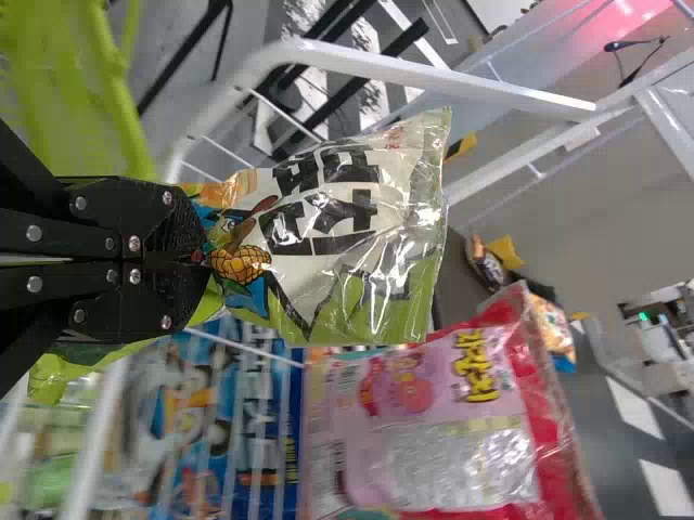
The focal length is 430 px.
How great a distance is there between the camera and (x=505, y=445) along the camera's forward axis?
29.4 cm

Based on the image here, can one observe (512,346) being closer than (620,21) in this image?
Yes

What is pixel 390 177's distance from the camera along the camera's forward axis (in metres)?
0.178

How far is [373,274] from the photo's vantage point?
162 millimetres

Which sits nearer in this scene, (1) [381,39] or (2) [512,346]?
(2) [512,346]

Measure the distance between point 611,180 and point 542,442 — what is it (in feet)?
4.517

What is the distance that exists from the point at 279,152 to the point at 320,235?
204.5 centimetres

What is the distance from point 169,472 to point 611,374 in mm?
6114

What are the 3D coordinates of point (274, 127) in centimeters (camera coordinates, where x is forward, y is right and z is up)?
(218.8, -39.4, 67.0)

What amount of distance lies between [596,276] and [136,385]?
5.760 ft

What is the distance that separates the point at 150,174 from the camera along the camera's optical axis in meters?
0.383

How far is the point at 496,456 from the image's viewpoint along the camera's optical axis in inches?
11.55

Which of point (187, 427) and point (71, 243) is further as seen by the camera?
point (187, 427)

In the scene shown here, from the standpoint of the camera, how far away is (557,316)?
54.01 inches

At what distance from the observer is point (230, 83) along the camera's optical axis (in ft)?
1.171

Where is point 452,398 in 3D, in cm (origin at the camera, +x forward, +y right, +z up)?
(31.6, 7.5, -10.5)

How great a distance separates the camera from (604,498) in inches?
135.56

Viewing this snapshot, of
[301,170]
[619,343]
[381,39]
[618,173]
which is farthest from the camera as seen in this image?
[619,343]

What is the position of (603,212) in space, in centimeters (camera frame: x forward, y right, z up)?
(147.1, 87.2, 15.5)

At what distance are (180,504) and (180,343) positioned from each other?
160mm

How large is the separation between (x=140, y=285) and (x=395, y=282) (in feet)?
0.292

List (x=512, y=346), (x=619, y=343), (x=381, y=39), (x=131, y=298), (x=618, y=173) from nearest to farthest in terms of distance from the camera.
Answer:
(x=131, y=298), (x=512, y=346), (x=618, y=173), (x=381, y=39), (x=619, y=343)

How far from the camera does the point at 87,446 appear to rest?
25.9 cm
